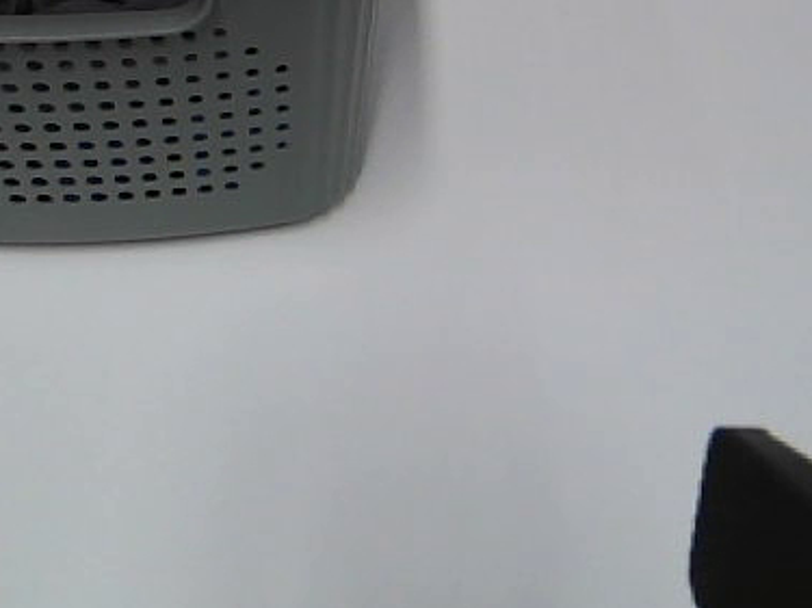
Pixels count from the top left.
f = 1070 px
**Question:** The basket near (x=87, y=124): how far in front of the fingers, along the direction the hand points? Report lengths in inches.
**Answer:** About 10.6 in, forward only.

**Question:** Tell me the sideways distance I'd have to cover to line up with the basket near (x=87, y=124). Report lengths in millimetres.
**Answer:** 86 mm left to line up with the basket near (x=87, y=124).

